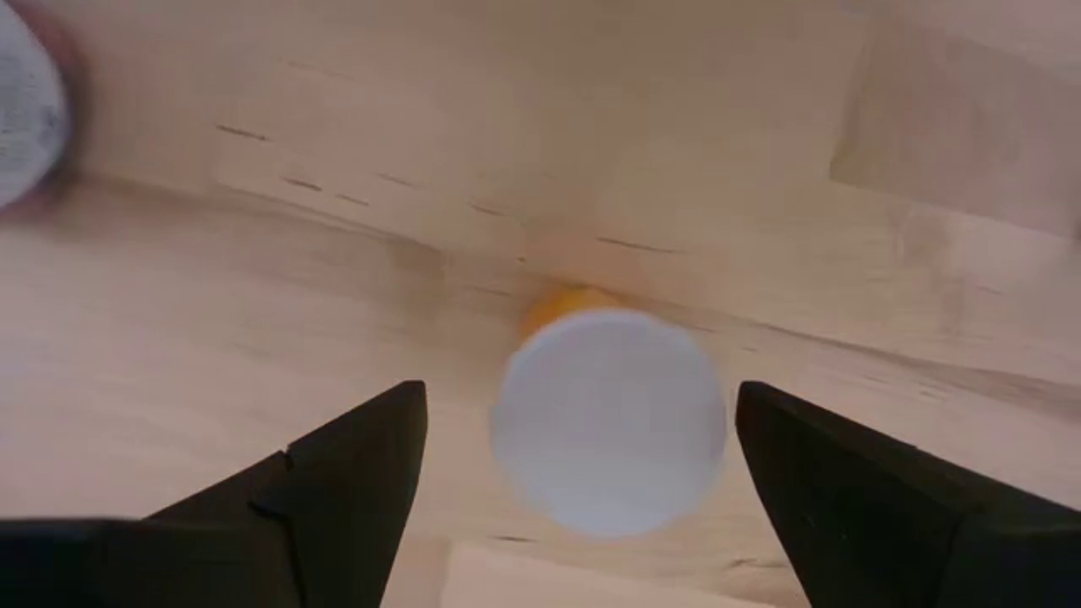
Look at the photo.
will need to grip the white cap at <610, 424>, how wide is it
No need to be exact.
approximately 4 centimeters
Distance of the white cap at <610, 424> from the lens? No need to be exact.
approximately 10 centimeters
